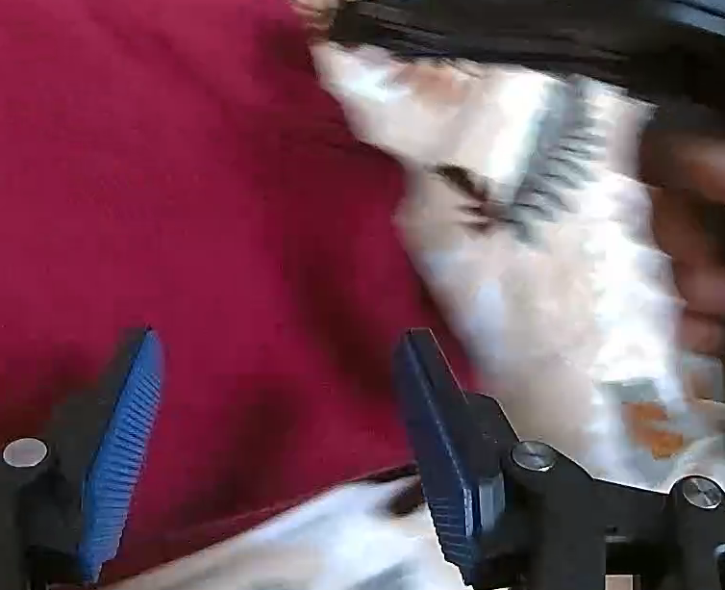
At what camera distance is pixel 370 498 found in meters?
0.211

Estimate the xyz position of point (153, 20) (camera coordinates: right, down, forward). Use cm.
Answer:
(-8.4, -11.1, 21.3)

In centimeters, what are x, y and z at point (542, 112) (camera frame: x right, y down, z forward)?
(12.4, -11.8, 37.3)

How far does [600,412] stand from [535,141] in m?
0.174

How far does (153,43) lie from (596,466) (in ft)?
0.870

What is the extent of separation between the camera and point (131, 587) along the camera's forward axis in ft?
0.545

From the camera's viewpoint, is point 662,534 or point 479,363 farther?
point 479,363

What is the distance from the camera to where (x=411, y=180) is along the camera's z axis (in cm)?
31.1

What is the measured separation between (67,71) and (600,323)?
0.277 m

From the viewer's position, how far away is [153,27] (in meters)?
0.212

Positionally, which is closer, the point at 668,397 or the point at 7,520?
the point at 7,520

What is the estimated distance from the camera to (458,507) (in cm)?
8.1

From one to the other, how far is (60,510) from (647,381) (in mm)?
293

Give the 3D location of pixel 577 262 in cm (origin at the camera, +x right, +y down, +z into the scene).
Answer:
(12.1, -1.5, 31.8)

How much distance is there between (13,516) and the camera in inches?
2.46

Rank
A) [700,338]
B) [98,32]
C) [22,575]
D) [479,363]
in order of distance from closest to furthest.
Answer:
1. [22,575]
2. [700,338]
3. [98,32]
4. [479,363]

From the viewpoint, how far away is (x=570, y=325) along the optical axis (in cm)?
29.2

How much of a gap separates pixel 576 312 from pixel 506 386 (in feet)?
0.218

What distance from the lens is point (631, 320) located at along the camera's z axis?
307mm

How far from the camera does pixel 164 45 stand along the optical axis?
0.212m

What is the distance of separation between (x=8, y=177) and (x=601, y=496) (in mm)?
194

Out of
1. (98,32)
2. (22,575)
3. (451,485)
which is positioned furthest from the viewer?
(98,32)
